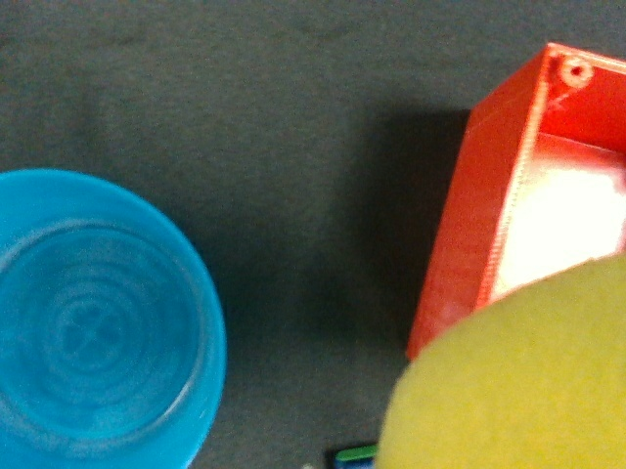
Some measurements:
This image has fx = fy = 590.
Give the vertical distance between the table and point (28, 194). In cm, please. 3
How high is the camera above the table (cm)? 24
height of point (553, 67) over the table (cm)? 8
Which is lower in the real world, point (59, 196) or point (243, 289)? point (243, 289)
